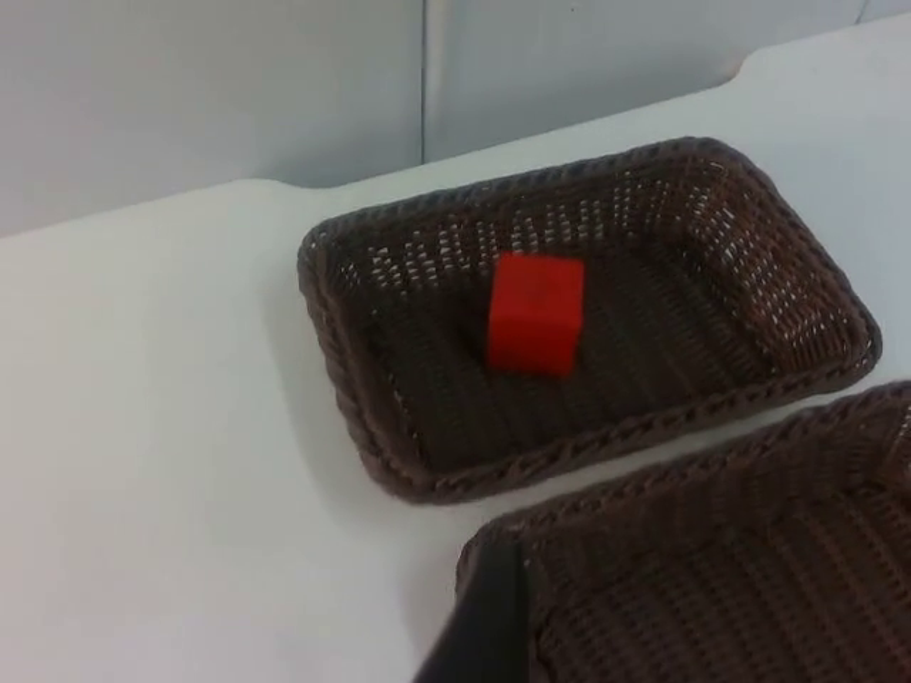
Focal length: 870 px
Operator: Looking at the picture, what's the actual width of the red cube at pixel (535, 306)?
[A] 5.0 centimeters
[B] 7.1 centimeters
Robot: A
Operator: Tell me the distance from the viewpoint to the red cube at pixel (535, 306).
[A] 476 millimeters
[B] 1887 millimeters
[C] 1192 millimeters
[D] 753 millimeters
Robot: A
